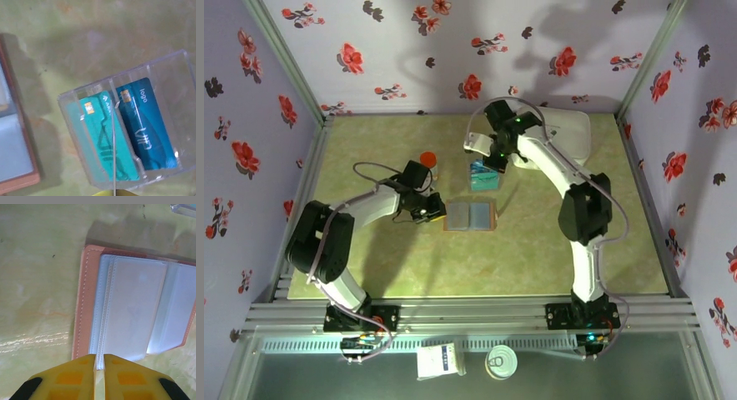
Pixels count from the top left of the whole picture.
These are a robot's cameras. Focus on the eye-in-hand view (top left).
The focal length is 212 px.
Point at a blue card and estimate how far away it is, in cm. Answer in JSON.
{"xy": [147, 122], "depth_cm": 19.1}
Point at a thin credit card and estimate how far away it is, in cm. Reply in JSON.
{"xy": [104, 133], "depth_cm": 20.0}
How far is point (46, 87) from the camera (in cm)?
22.0
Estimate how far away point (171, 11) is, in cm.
23.8
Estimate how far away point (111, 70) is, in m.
0.231
